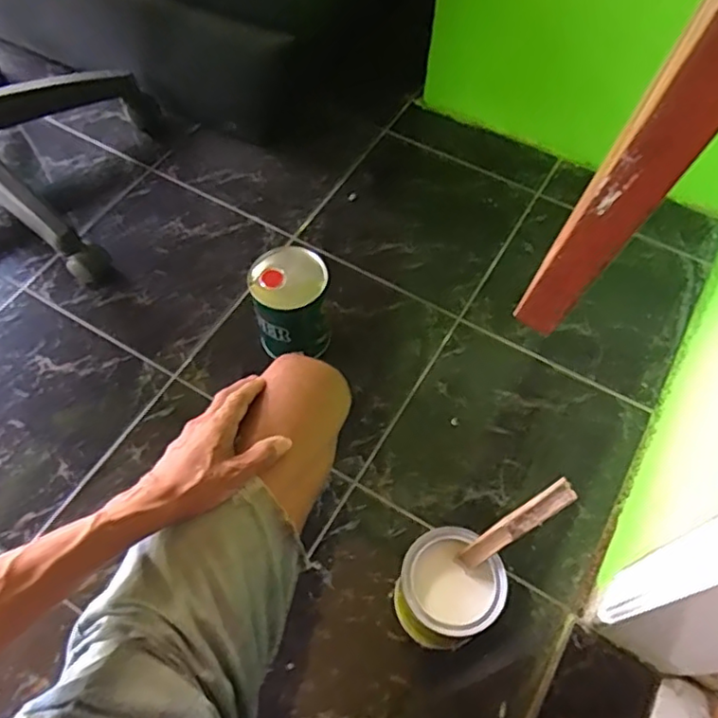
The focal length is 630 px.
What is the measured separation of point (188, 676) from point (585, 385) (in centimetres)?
64.0

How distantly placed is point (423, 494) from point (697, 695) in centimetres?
36.2

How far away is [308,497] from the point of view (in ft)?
1.97

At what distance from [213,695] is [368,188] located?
0.81 m

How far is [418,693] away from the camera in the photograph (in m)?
0.69

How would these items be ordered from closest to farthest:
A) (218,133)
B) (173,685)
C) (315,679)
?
(173,685) → (315,679) → (218,133)

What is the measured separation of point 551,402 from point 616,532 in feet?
0.61

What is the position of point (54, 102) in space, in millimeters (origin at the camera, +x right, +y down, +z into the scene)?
(-502, -422, 1036)

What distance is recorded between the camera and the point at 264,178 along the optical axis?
3.561 ft

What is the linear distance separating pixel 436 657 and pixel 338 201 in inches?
27.69

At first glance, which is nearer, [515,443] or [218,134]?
[515,443]

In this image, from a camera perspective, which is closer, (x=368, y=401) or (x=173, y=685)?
(x=173, y=685)

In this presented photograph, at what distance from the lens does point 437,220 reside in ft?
3.38

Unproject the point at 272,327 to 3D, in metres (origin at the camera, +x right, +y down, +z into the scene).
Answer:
(-0.114, -0.042, 0.826)

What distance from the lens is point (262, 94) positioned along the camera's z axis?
109.4 centimetres

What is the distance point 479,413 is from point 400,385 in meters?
0.12

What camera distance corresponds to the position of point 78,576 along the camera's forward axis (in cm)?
45.5

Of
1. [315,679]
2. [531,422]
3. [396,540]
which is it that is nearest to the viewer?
[315,679]

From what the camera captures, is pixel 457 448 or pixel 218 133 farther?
pixel 218 133

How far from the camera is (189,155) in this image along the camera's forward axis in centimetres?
112.3

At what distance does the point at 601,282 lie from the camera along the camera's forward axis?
971 millimetres

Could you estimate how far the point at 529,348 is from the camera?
3.016ft

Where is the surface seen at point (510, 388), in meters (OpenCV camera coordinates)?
(0.211, 0.042, 0.879)
